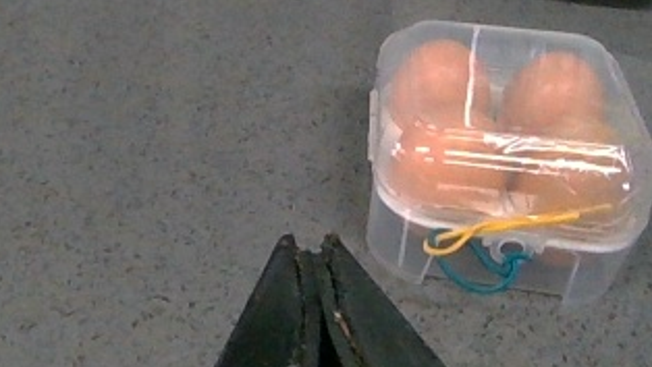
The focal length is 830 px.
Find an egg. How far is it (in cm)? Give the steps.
Location: (557, 86)
Opposite edges: (504, 102), (599, 79)
Span in the image = sqrt((599 - 504)^2 + (102 - 79)^2) = 98 px
Real span: about 3.7 cm
Depth = focal length * real span / span in the image = 830 * 3.7 / 98 = 31.3 cm
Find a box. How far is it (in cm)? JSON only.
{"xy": [515, 164], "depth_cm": 29.1}
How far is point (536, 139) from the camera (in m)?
0.294
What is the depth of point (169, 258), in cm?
32.3
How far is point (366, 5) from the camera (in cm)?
50.5
